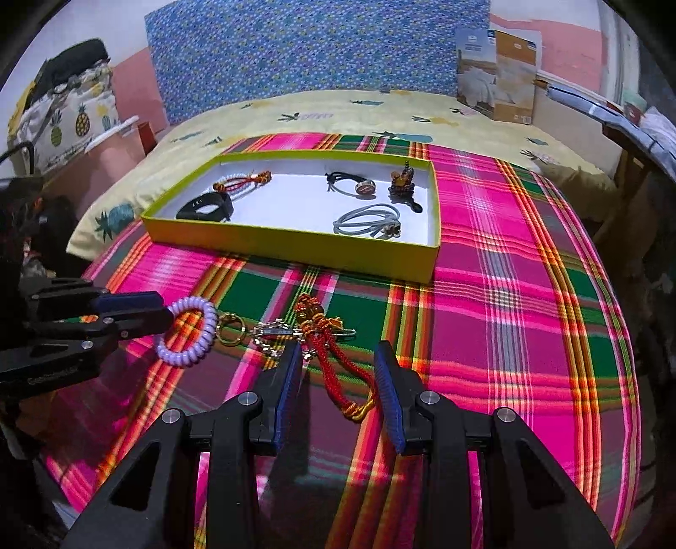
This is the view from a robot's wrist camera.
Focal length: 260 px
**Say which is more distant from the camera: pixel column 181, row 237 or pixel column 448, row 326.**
pixel column 181, row 237

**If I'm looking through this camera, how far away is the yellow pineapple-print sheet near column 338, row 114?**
31.7 inches

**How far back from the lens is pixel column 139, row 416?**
4.4 inches

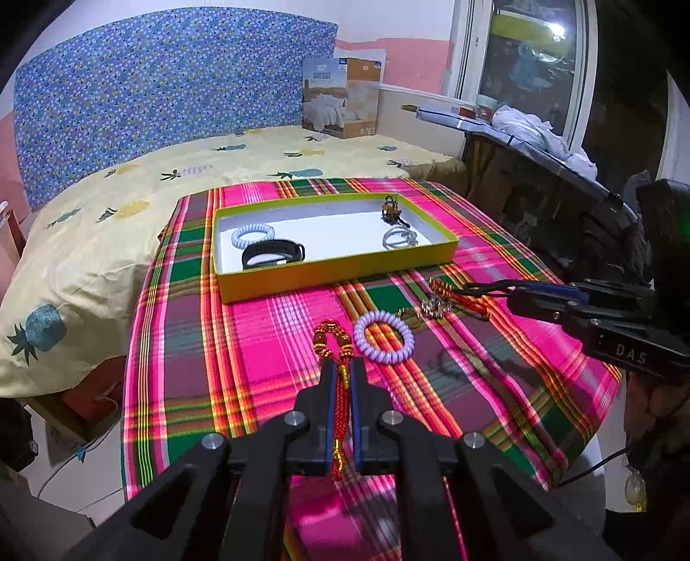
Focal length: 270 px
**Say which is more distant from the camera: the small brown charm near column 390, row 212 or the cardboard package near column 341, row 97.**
the cardboard package

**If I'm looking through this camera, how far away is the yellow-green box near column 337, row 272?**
10.0 inches

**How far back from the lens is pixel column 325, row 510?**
4.6 inches

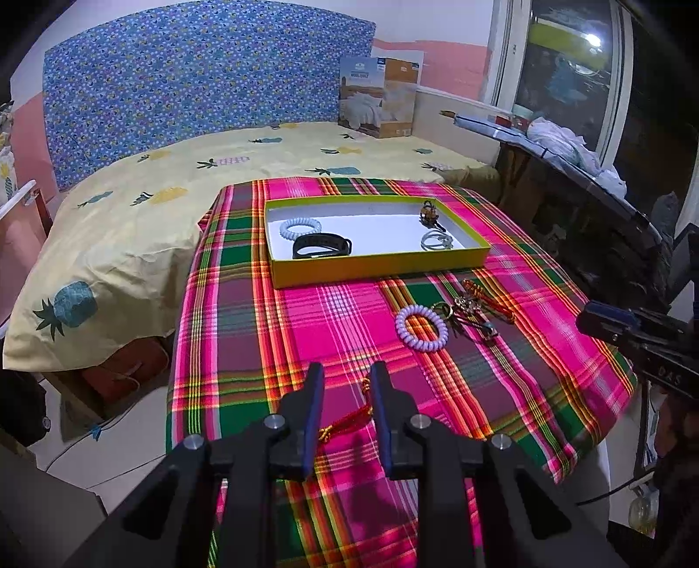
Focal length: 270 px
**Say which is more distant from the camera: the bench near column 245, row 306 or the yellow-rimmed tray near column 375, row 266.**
the yellow-rimmed tray

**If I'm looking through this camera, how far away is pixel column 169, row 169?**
29.0 inches

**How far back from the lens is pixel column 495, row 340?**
9.7 inches

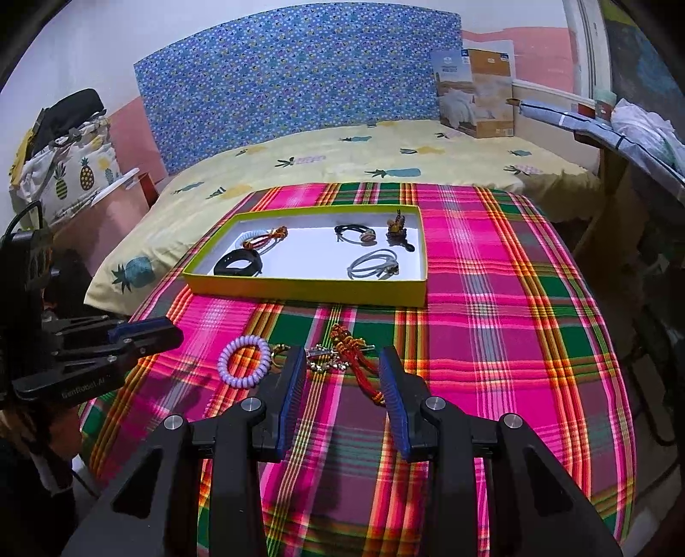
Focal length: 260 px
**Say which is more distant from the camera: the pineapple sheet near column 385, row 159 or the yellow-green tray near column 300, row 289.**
the pineapple sheet

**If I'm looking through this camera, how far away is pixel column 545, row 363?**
6.8 inches

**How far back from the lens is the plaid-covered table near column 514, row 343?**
7.7 inches

